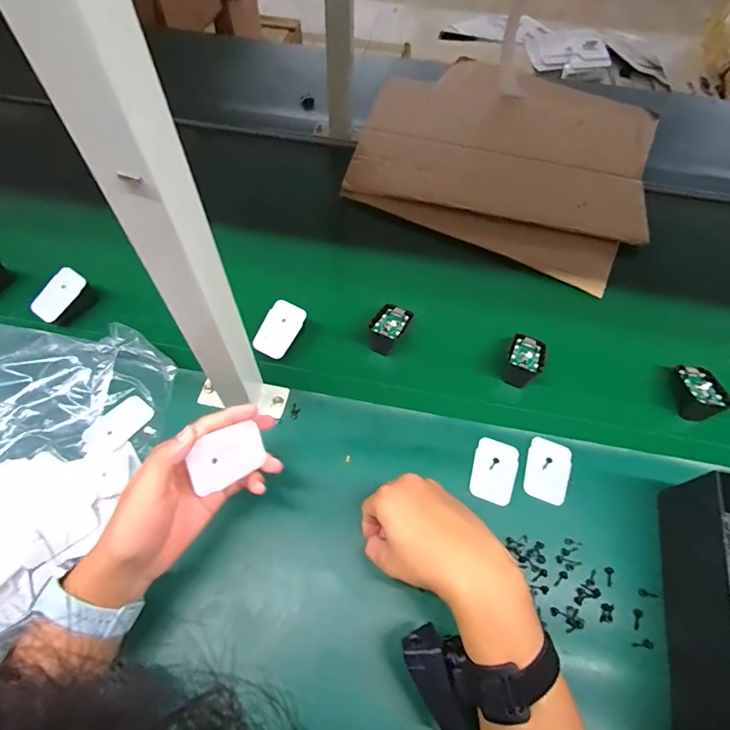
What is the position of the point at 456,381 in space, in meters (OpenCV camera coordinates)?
(0.115, 0.020, 0.543)

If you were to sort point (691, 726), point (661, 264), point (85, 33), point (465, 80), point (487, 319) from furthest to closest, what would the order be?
point (661, 264) > point (465, 80) > point (487, 319) > point (691, 726) > point (85, 33)

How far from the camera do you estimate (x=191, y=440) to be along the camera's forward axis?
0.327 meters

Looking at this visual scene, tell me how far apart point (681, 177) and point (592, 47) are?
1.246m

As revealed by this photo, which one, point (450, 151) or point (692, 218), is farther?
point (692, 218)

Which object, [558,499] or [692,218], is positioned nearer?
[558,499]

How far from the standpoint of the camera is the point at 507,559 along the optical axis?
1.053 ft

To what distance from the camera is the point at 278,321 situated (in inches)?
20.62

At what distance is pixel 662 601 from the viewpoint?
402mm

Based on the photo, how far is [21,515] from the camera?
0.423 m

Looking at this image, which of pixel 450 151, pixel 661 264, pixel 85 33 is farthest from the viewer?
pixel 661 264

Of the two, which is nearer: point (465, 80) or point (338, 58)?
point (338, 58)

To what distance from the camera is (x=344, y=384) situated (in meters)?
0.526

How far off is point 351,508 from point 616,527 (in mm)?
268

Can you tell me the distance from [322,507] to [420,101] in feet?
2.557

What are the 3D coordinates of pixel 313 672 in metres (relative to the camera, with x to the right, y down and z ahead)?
(-0.046, 0.276, 0.387)

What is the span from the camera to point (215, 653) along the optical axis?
37.9 centimetres

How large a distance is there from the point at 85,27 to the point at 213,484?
0.940ft

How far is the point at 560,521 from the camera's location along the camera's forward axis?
1.441ft

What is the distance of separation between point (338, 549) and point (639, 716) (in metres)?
0.287

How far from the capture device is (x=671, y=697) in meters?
0.370

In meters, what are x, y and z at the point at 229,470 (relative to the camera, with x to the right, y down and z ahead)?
(-0.112, 0.087, 0.356)

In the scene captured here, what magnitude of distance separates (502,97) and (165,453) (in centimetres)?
86.8
